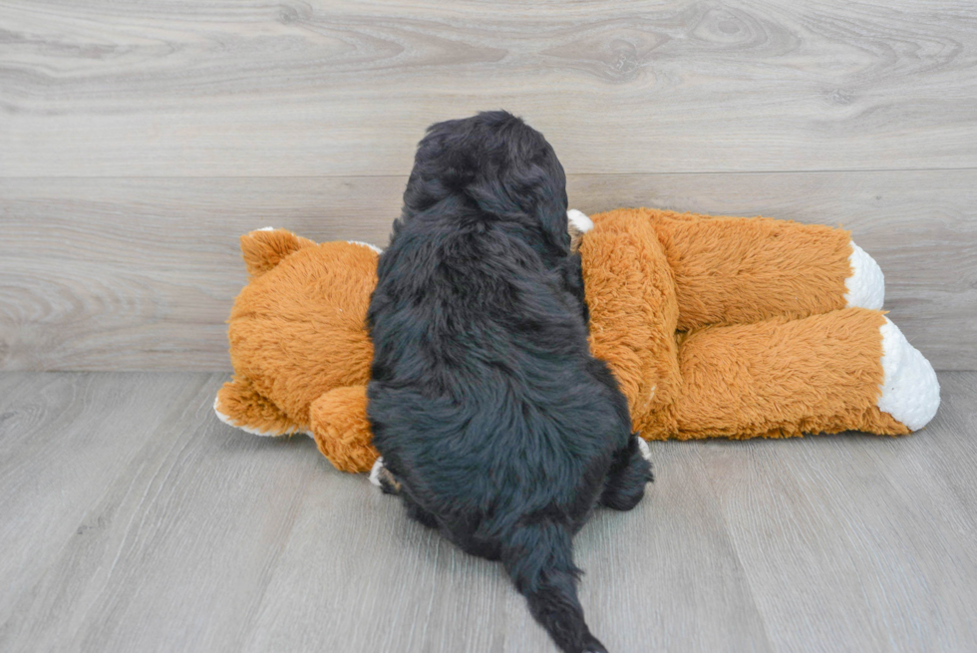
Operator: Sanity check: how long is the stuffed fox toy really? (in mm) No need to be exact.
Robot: 520 millimeters
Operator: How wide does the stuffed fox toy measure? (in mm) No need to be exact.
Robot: 177 millimeters
